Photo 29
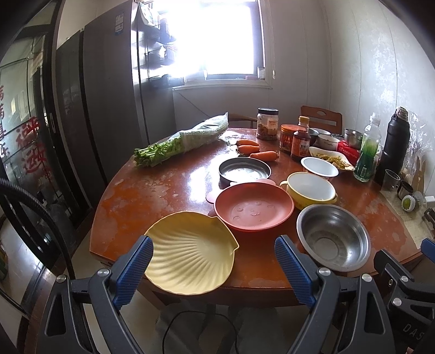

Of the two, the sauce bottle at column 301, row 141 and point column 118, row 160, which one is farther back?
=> point column 118, row 160
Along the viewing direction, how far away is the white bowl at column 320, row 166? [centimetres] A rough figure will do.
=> 42 centimetres
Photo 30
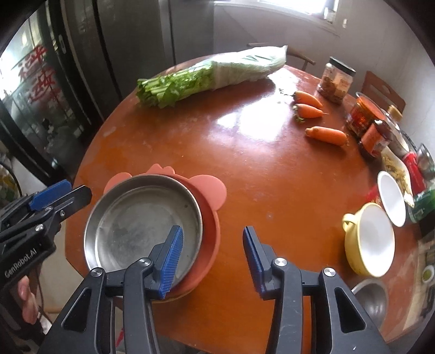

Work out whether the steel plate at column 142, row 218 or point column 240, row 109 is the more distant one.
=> point column 240, row 109
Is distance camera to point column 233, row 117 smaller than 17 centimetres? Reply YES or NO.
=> NO
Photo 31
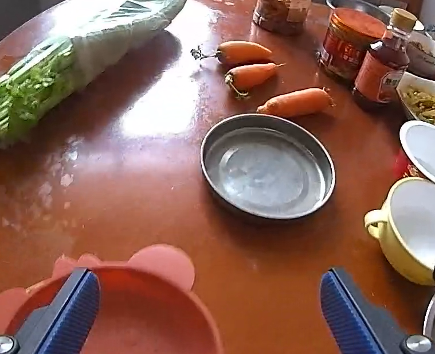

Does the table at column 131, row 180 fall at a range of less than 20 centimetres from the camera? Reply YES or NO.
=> NO
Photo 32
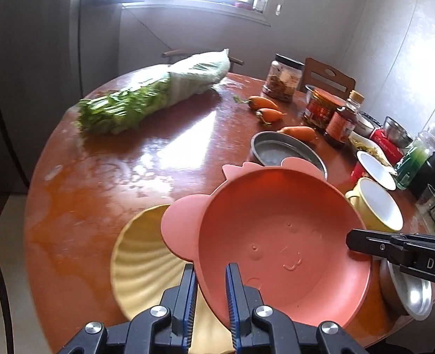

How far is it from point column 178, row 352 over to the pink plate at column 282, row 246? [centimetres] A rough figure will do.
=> 12 centimetres
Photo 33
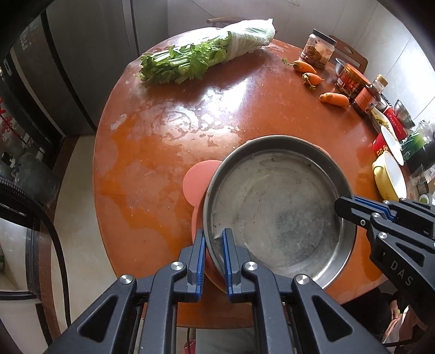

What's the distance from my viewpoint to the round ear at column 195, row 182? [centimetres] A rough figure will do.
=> 14 centimetres
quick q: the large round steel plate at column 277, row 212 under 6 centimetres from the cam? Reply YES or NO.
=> NO
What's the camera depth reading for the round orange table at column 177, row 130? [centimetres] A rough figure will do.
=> 20 centimetres
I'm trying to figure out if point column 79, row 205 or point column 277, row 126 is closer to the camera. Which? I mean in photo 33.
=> point column 277, row 126
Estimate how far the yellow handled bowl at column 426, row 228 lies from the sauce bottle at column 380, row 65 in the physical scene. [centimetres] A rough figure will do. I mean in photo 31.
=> 22 centimetres
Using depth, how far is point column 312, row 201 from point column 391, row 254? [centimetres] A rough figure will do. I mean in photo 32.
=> 9 centimetres
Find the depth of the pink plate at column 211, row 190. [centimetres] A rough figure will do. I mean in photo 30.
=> 17 centimetres
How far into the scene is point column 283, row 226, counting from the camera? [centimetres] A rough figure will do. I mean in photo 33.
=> 13 centimetres
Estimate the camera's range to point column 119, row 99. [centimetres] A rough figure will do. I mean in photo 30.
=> 101 centimetres
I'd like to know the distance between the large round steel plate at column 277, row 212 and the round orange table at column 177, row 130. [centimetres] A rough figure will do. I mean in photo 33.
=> 15 centimetres
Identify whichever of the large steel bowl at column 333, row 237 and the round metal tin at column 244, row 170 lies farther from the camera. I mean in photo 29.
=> the round metal tin
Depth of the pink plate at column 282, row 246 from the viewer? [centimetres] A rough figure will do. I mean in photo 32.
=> 16 centimetres
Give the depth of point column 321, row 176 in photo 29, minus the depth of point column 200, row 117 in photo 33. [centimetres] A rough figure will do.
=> 13 centimetres
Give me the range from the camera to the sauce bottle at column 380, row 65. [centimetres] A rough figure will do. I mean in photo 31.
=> 42 centimetres
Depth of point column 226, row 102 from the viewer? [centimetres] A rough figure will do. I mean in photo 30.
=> 33 centimetres
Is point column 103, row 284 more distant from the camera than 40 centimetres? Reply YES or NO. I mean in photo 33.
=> YES
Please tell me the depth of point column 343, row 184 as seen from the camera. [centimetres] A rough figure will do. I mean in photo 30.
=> 24 centimetres
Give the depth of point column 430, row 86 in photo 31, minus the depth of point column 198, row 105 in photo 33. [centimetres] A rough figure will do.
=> 29 centimetres
